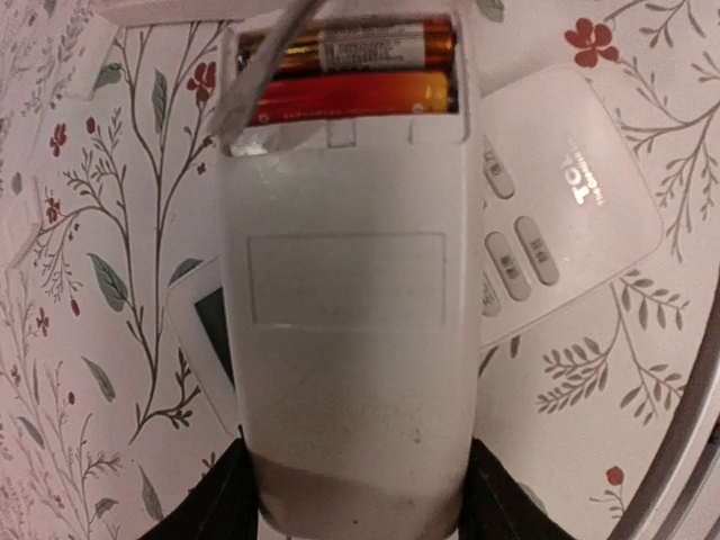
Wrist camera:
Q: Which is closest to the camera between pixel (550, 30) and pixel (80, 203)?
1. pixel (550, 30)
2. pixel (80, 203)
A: 1
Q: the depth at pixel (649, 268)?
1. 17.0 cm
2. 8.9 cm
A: 2
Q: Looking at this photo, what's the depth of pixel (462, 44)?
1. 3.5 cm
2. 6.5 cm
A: 2
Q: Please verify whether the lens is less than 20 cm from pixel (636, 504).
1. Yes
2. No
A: 1
